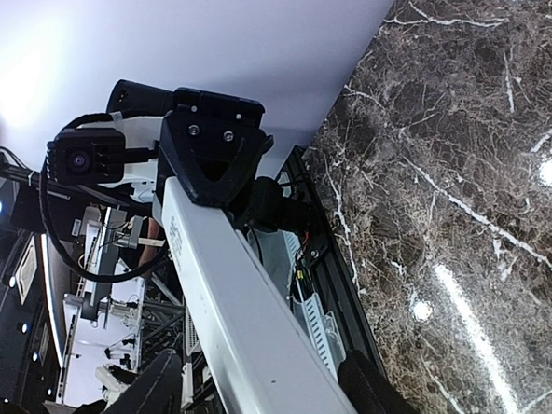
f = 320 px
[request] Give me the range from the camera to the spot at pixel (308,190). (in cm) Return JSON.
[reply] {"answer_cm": 64.2}
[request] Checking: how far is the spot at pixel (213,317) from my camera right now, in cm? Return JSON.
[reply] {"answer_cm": 9.1}
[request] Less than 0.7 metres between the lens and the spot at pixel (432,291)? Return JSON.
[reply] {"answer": true}
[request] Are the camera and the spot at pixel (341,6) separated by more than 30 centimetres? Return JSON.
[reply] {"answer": true}
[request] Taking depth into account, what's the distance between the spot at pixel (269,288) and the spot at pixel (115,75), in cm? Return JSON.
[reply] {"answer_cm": 62.6}
